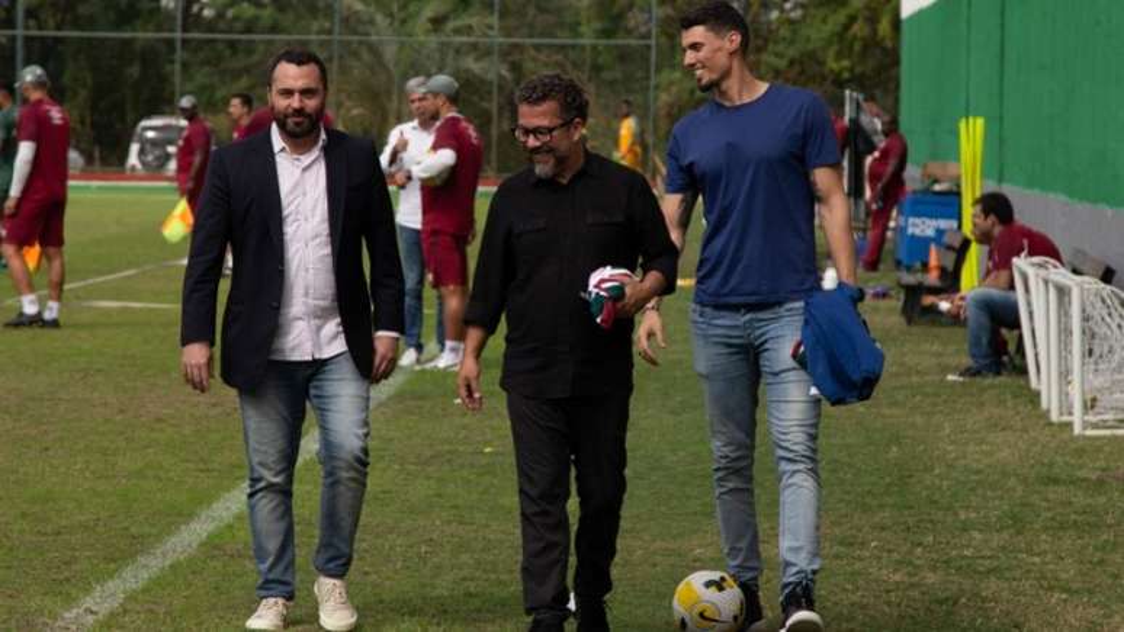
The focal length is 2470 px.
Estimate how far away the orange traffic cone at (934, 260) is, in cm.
2273.4
